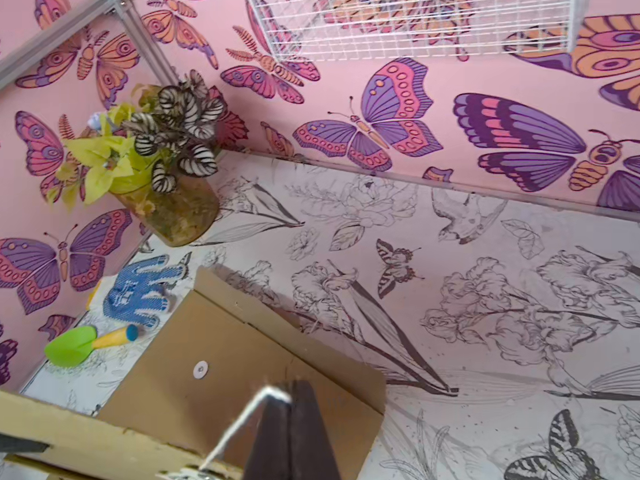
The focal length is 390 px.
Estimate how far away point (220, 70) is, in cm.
79.3
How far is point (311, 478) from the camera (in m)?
0.066
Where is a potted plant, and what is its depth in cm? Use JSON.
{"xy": [146, 155], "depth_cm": 60.8}
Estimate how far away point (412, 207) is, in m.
0.634
